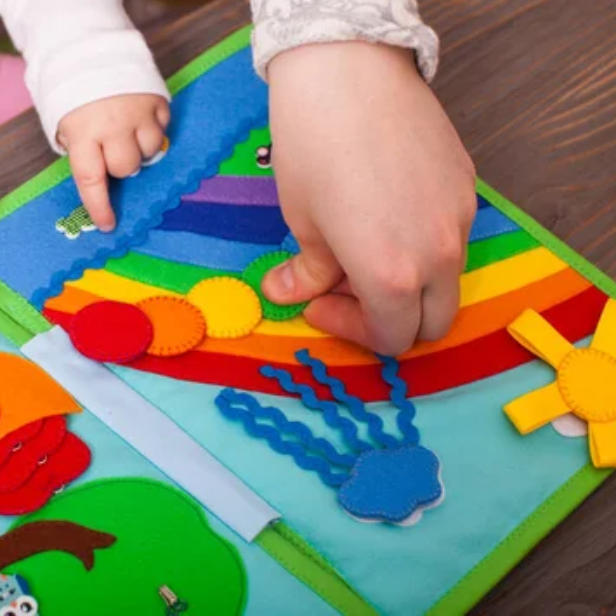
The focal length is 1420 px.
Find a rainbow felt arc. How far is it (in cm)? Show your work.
Position in the image: (242, 360)
Endpoints: (70, 281), (596, 318)
Apparent size = sqrt((596 - 70)^2 + (318 - 281)^2) = 527 px
Actual size ≈ 22.8 cm
Depth = focal length * actual size / apparent size = 1420 * 22.8 / 527 = 61.4 cm
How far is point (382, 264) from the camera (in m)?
0.54
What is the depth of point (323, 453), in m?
0.57
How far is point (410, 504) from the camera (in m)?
0.55
